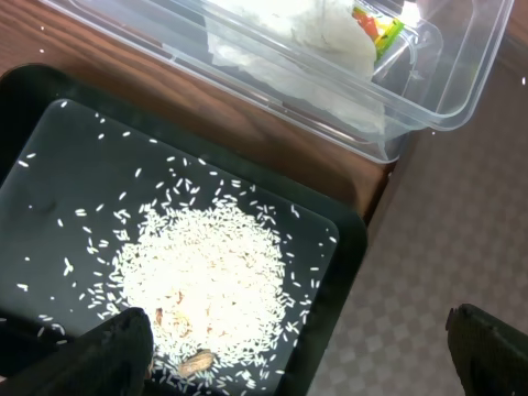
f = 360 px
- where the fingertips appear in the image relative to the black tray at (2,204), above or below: Below
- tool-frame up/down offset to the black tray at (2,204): 4.5 centimeters down
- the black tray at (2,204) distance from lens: 25.8 centimeters
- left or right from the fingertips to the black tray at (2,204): Left
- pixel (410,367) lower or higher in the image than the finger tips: Lower
